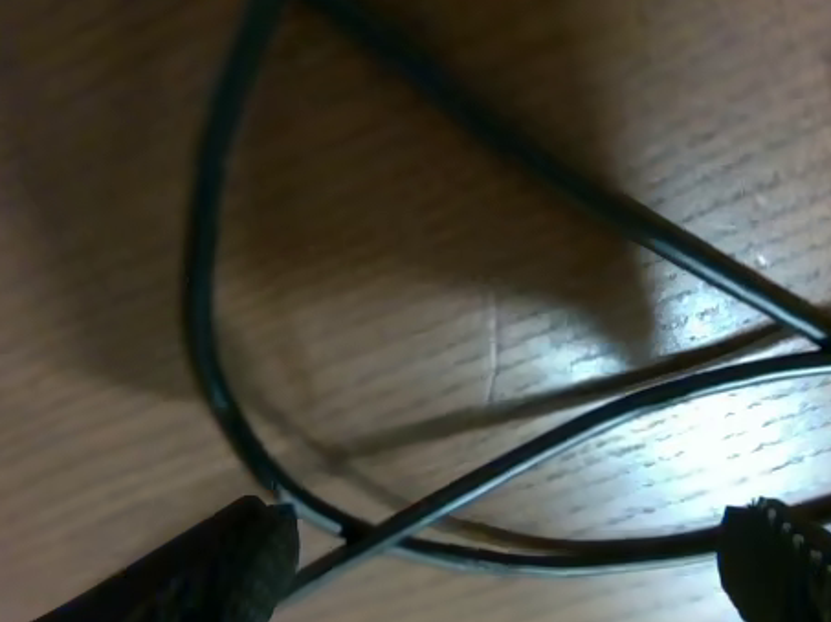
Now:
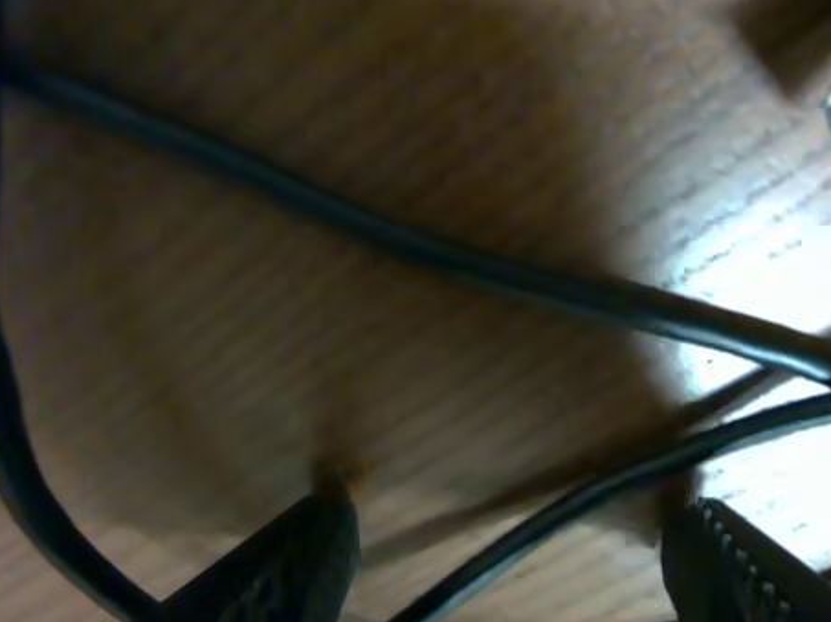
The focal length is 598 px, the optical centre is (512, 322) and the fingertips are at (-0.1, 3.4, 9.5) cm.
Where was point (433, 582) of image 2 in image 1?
[452, 477]
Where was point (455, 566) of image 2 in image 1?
[476, 464]
